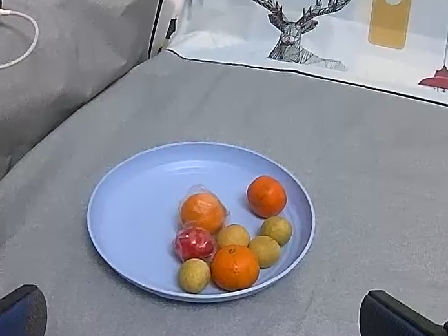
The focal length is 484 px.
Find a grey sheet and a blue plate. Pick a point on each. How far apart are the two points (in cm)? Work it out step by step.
Grey sheet: pixel (371, 198), depth ~ 46.7 cm
Blue plate: pixel (132, 198), depth ~ 45.3 cm
Difference in the image plane ~ 23.6 cm
Depth difference = 46.7 - 45.3 = 1.4 cm
Straight-line distance = sqrt(difference in the image plane**2 + depth difference**2) = sqrt(23.6**2 + 1.4**2) = 23.6 cm
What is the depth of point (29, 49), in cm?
45.3
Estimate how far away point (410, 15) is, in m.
0.67
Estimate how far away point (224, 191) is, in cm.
46.3
